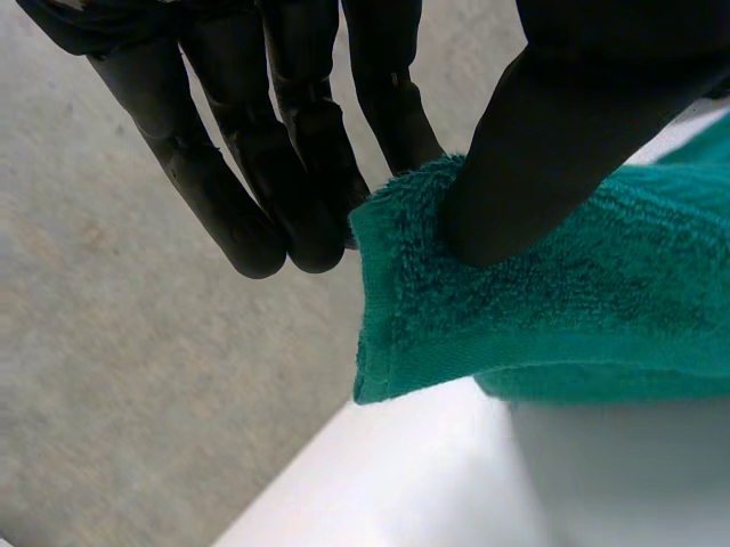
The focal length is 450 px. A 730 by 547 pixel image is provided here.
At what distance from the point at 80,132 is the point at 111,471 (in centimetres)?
42.9

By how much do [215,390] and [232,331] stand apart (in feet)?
0.274

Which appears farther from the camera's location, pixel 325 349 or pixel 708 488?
pixel 325 349

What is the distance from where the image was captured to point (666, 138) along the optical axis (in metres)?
0.607

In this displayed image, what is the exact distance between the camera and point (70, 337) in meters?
0.549

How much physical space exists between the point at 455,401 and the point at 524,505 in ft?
0.539

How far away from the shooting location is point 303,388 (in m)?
0.648

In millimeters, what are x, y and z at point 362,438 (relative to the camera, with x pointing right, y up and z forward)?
(-5, -199, 552)

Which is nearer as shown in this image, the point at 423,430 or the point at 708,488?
the point at 708,488

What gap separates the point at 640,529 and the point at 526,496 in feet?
0.272

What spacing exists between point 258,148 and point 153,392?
1.806ft

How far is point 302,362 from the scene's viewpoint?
64.8 centimetres

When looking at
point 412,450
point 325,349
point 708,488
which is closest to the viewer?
point 708,488

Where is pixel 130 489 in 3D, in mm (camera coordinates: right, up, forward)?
(-307, -277, 579)

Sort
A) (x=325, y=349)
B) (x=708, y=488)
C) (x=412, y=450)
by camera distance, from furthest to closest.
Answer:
(x=325, y=349)
(x=412, y=450)
(x=708, y=488)

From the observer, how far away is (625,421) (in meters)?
0.297

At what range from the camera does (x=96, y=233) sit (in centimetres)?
55.5

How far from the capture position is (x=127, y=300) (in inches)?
22.42

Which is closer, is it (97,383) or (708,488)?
(708,488)

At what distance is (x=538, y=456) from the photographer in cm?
33.1

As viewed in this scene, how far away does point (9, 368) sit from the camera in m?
0.528

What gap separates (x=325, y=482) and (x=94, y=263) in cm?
39.3

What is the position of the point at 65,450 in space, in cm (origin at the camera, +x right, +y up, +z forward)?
(-37.4, -21.6, 55.2)
